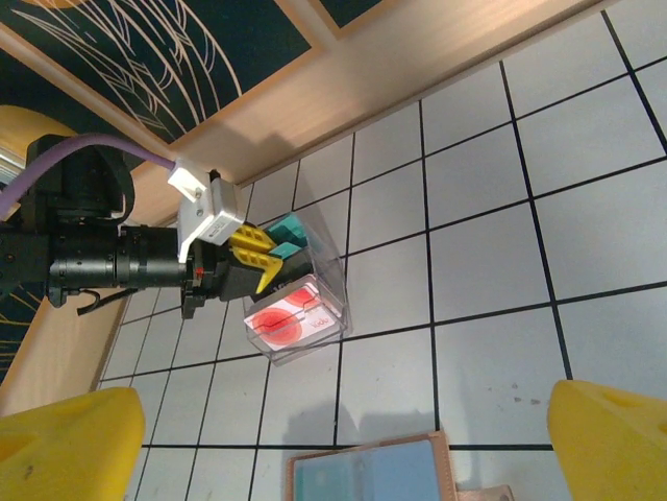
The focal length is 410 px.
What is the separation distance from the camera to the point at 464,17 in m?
0.462

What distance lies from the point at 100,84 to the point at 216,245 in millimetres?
397

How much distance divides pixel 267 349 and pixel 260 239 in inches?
5.43

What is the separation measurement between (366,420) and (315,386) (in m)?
0.070

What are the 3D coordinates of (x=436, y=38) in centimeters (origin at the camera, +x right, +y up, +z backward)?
(12.2, 25.7, -48.6)

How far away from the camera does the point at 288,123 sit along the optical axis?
618 mm

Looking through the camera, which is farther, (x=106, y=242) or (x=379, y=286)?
(x=379, y=286)

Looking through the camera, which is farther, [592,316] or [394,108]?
[394,108]

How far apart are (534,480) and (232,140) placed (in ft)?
1.928

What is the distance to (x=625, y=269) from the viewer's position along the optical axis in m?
0.292

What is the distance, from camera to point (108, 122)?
649 mm

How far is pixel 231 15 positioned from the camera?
0.486 meters

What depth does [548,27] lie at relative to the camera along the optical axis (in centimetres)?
44.4

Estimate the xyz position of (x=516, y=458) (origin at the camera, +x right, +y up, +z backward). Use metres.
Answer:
(0.126, -0.140, -0.280)

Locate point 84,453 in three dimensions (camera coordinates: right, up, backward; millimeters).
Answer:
(-44, -35, -73)

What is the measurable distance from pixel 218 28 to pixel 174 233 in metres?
0.291

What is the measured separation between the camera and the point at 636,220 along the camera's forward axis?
0.991ft

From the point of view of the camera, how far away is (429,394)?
13.33 inches

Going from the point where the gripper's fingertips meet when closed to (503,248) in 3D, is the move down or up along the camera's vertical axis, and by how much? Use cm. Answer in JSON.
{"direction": "up", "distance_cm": 4.0}

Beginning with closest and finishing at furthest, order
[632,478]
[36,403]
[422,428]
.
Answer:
[632,478] < [422,428] < [36,403]

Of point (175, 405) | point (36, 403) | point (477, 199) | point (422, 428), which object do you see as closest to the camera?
point (422, 428)

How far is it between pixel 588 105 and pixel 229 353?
469 mm

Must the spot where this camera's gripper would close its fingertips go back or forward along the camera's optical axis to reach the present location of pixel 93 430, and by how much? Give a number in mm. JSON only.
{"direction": "back", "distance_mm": 18}

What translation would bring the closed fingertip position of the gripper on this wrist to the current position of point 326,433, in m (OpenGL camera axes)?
(-0.008, -0.131, -0.288)

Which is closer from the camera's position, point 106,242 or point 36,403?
point 106,242

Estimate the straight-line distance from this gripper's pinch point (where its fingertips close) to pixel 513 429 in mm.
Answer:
250

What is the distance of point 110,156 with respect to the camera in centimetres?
35.1
